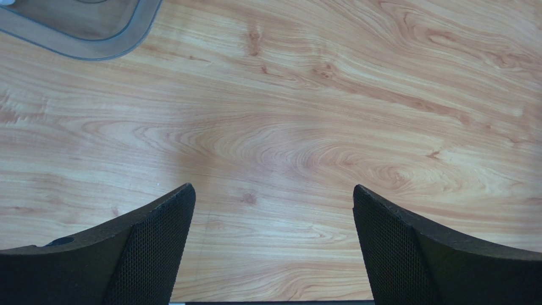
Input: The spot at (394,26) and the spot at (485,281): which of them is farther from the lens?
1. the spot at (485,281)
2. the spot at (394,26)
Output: 2
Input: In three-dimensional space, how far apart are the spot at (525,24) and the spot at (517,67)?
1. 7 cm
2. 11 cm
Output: 1
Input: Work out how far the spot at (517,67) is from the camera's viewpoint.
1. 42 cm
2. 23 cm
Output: 1
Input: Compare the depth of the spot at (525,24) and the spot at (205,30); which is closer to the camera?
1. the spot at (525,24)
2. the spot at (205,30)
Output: 2
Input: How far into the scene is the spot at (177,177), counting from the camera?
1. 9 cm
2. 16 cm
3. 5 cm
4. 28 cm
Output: 4
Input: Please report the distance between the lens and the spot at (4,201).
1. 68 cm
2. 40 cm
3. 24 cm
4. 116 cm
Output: 3
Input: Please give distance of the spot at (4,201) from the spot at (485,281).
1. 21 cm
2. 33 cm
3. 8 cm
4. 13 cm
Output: 2
